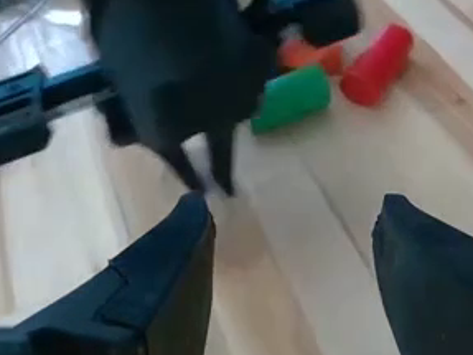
(1) Exchanging the red cylinder at column 378, row 66 with the green cylinder at column 297, row 91, does the red cylinder at column 378, row 66 travel toward the image's right or left side? Answer in JSON.
Solution: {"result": "left"}
(2) After a horizontal flip of the image, would the red cylinder at column 378, row 66 sit on the left side of the green cylinder at column 297, row 91? Answer in JSON.
Solution: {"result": "yes"}
